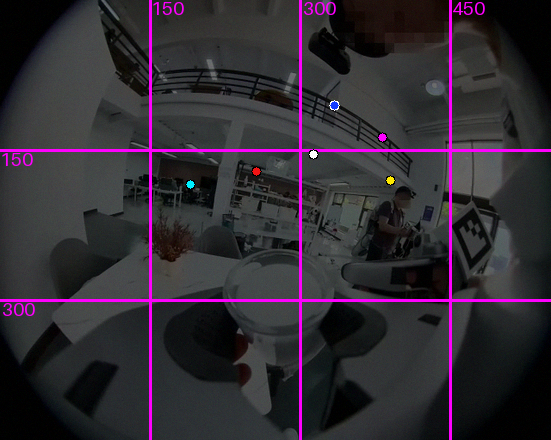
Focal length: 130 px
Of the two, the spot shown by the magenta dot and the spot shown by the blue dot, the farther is the spot shown by the magenta dot.
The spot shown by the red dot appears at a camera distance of 7.9 feet.
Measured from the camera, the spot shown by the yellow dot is 9.1 feet away.
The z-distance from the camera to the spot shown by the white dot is 10.8 feet.
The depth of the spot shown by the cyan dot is 18.8 feet.
